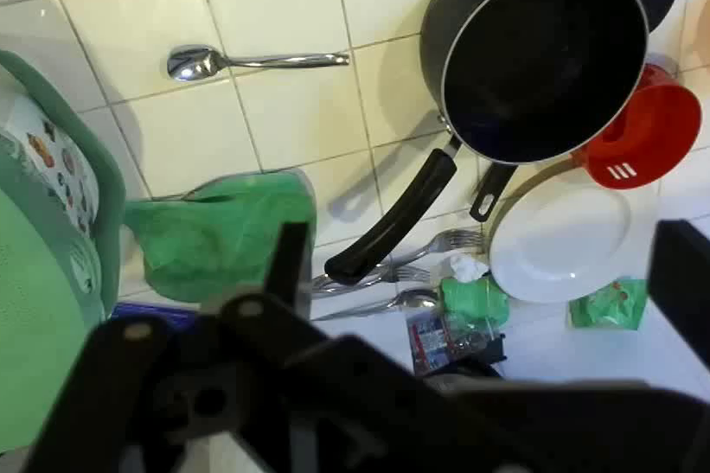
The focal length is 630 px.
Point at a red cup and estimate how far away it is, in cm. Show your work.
Position in the image: (649, 132)
Edges: (605, 187), (684, 87)
Span in the image = √((684 − 605)² + (187 − 87)²) = 127 px
Physical span ≈ 12.1 cm
Distance = focal length × physical span ÷ span in the image = 630 × 12.1 ÷ 127 = 60.0 cm
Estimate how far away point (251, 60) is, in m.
0.57
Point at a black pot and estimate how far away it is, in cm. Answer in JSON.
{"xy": [543, 58], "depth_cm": 61.6}
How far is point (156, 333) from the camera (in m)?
0.11
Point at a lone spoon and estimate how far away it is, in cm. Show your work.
Position in the image: (201, 62)
Edges: (166, 63), (348, 63)
Span in the image = 348 − 166 = 182 px
Physical span ≈ 16.1 cm
Distance = focal length × physical span ÷ span in the image = 630 × 16.1 ÷ 182 = 55.7 cm
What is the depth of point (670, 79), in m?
0.61
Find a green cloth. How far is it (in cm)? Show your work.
Position in the image: (213, 239)
Edges: (144, 260), (316, 215)
Span in the image = √((316 − 144)² + (260 − 215)²) = 178 px
Physical span ≈ 18.2 cm
Distance = focal length × physical span ÷ span in the image = 630 × 18.2 ÷ 178 = 64.4 cm
